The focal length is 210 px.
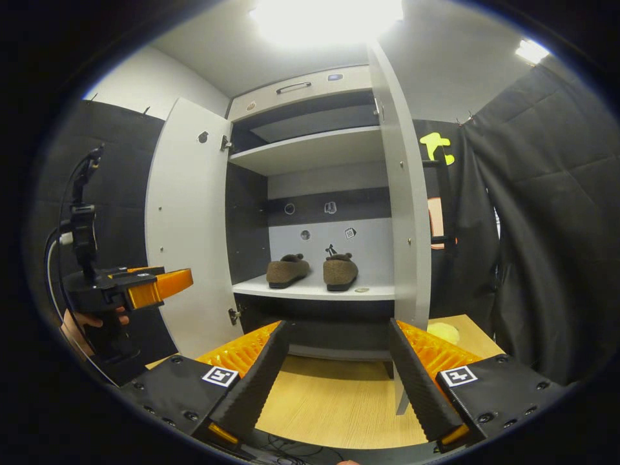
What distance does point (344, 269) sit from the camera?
0.486 m

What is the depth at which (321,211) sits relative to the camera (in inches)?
31.01

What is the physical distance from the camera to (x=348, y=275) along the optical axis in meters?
0.484

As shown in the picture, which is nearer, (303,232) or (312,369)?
(312,369)

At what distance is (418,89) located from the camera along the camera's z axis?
1.032 meters

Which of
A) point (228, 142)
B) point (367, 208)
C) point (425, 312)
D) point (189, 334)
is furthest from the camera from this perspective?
point (367, 208)

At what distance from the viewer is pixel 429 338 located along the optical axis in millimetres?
97

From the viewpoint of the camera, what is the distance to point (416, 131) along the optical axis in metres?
1.048

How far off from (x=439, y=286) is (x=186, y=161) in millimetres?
1231

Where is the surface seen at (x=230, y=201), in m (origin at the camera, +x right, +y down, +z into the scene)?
(-0.257, -0.113, 0.620)

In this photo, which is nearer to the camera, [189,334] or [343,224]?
[189,334]

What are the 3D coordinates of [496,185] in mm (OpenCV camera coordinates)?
(948, -292, 713)

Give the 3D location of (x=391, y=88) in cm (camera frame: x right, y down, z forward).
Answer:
(9.1, -20.8, 18.4)

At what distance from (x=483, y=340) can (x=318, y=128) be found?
1.151 meters

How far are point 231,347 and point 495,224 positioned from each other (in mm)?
1232

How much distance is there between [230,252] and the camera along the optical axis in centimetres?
59.1

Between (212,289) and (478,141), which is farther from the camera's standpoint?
(478,141)

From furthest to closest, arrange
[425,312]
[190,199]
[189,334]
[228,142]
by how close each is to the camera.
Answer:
[228,142], [190,199], [189,334], [425,312]

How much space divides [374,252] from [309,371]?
524mm

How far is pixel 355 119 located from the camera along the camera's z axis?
0.659 meters

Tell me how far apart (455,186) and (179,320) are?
1377 mm

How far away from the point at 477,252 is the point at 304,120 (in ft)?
3.601

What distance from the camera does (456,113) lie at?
3.109ft
